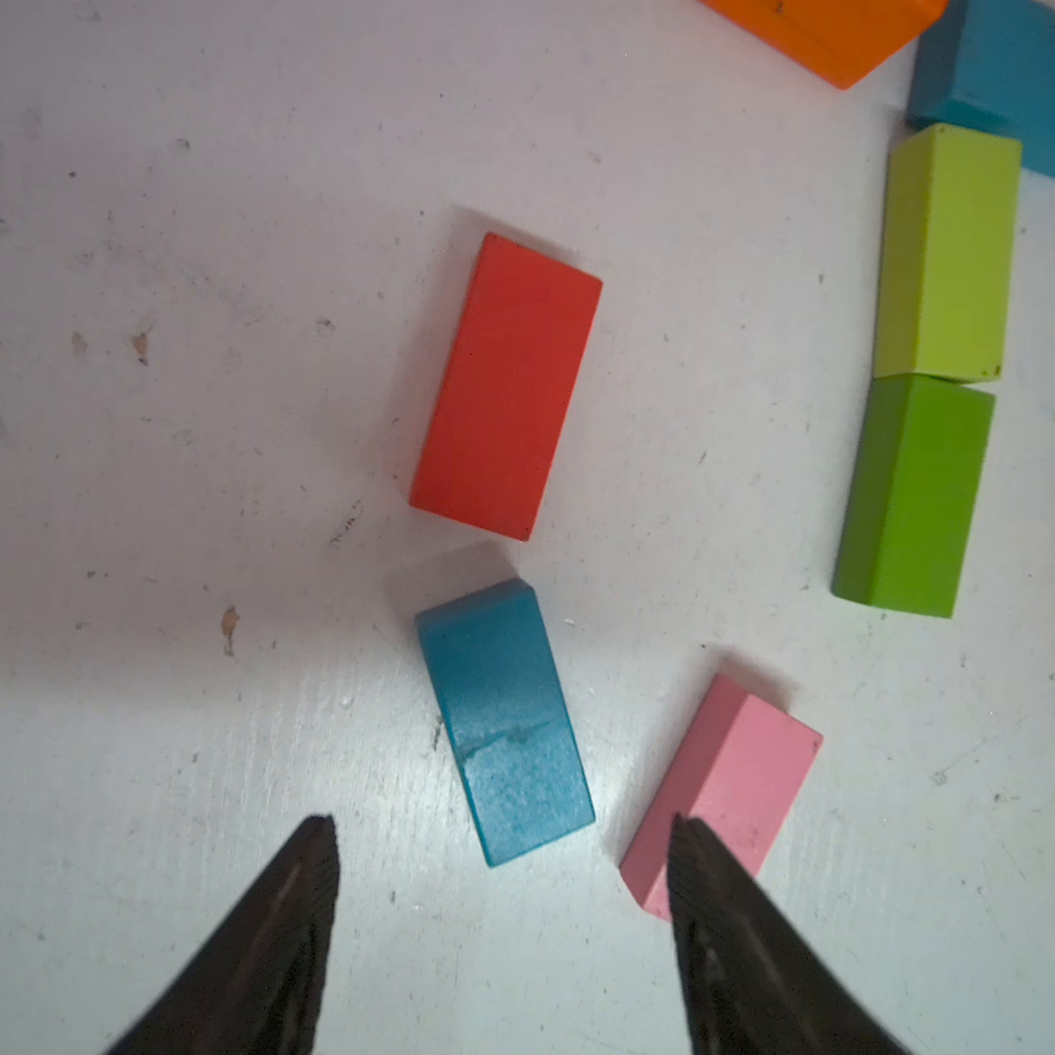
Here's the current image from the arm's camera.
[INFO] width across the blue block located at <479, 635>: 0.029 metres
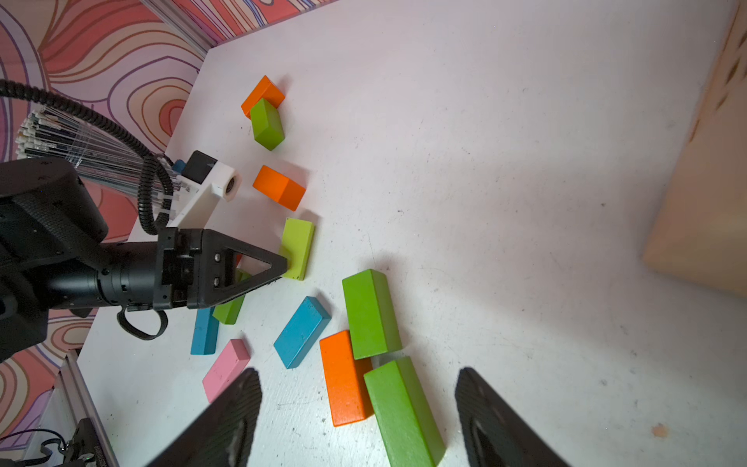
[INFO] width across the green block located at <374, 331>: 0.037 metres
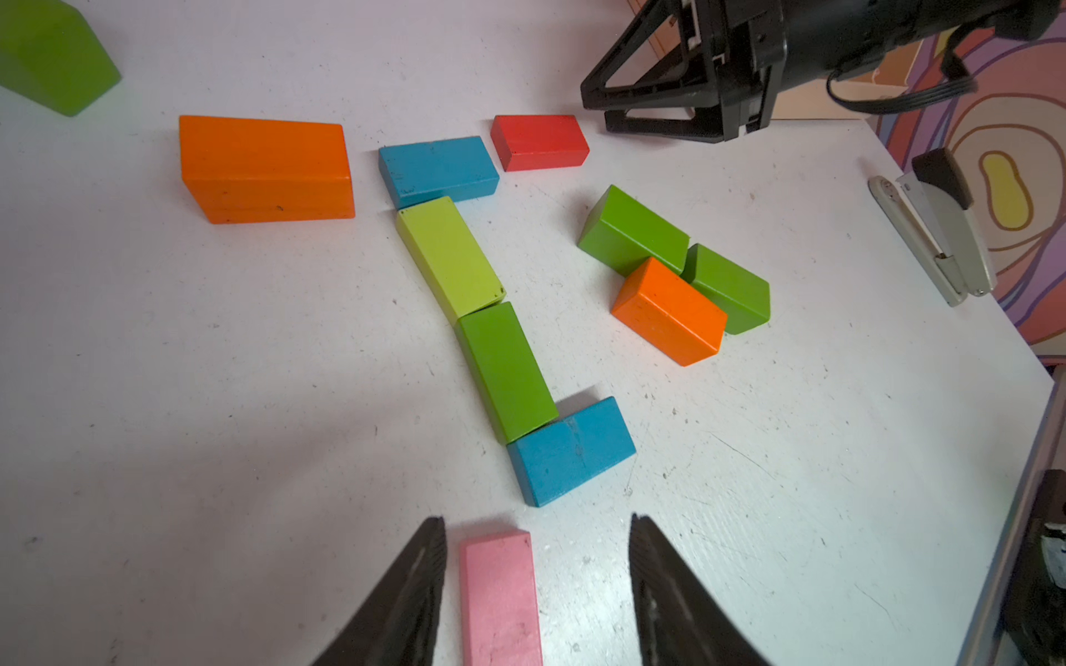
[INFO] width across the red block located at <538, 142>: 0.033 metres
